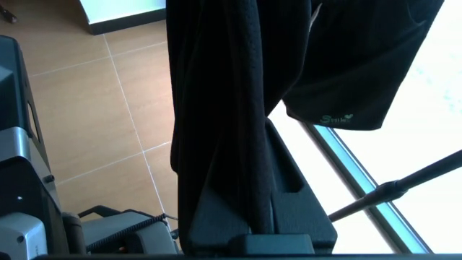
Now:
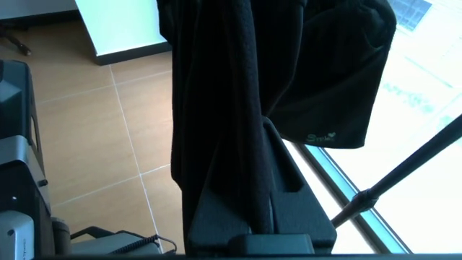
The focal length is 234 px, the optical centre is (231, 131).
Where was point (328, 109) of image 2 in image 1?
[349, 91]
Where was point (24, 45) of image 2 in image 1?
[7, 10]
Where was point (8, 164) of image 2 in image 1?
[8, 161]
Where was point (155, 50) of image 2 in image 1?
[154, 17]
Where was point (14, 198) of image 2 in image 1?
[19, 198]
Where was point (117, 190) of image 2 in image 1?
[120, 167]
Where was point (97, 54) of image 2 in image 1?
[90, 22]
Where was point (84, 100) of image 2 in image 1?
[79, 73]
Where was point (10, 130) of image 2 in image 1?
[5, 121]
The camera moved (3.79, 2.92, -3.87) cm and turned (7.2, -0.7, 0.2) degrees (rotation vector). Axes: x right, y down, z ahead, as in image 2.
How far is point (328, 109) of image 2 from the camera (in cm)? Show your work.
In image 1: (349, 91)
Lens distortion: small
With the camera's turn undone = (349, 91) rotated by (-7.2, 0.7, -0.2) degrees = (351, 120)
Shift in x = 351 - 328 = 23 px
Pixels from centre = 351 - 231 = 120 px
Depth = (focal length * move right - pixels from centre * move ahead) / shift = (234 * 3.79 - 120 * (-3.87)) / 23 = (886.86 - (-464.4)) / 23 = 1351.26 / 23 = 58.8 cm
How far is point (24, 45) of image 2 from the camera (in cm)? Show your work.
In image 1: (7, 10)
Lens distortion: too large to triangulate
Estimated depth: about 169.1 cm
